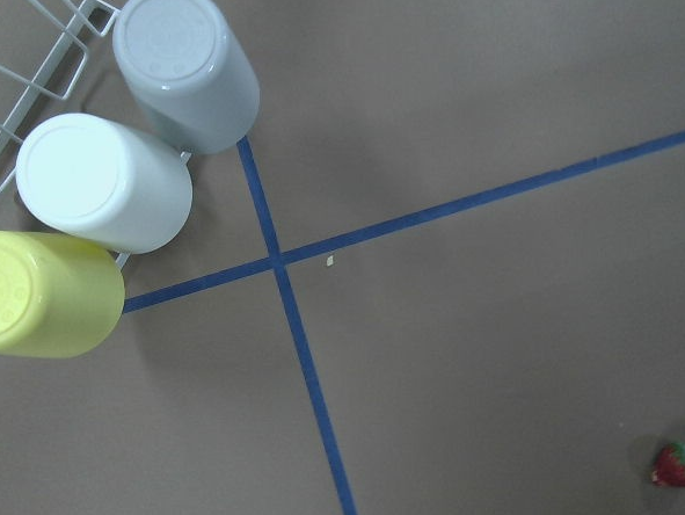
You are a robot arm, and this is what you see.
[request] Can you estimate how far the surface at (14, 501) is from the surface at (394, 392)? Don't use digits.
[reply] twenty-eight centimetres
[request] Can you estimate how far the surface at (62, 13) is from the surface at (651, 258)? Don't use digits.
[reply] fifty centimetres
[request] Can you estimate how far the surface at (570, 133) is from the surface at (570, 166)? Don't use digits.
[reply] three centimetres
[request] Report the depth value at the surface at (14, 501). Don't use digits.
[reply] thirty-nine centimetres
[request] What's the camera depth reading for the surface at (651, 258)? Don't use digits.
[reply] forty-two centimetres
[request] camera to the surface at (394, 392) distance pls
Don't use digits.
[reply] forty centimetres
